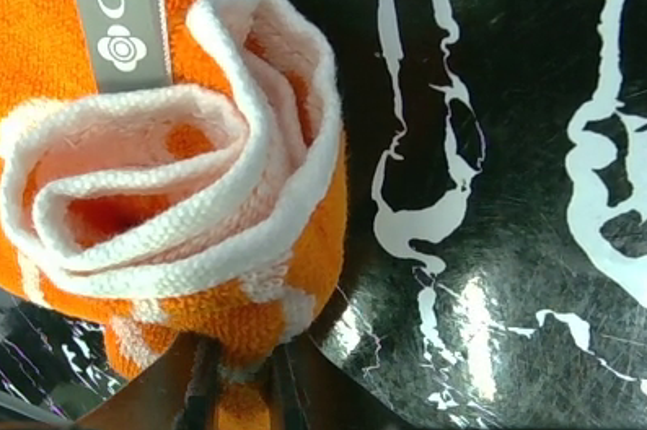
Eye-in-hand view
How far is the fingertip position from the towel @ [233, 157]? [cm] 5.0 cm.
